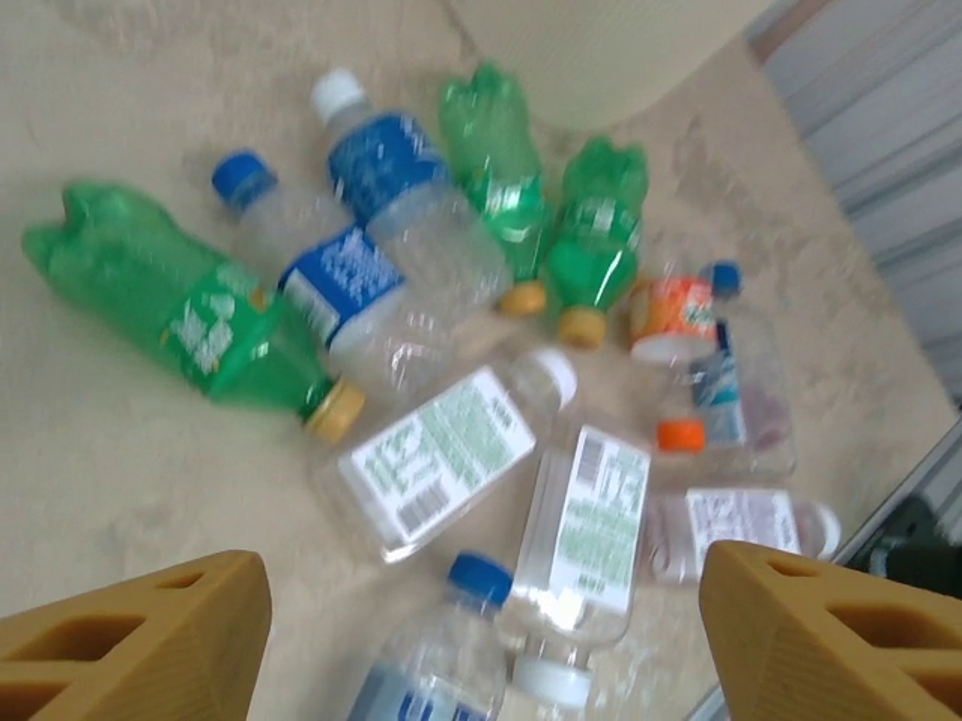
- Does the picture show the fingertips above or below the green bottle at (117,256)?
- Below
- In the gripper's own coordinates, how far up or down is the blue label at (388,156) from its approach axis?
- Up: 3.0 cm
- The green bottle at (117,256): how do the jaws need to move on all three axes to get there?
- Left: 15.7 cm, up: 0.1 cm, forward: 17.5 cm
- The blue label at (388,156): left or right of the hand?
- Left
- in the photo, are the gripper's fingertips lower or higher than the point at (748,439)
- Lower
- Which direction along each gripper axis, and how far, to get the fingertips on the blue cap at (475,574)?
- Left: 0.2 cm, down: 15.5 cm, forward: 14.7 cm
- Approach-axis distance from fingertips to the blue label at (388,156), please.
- Roughly 26.5 cm
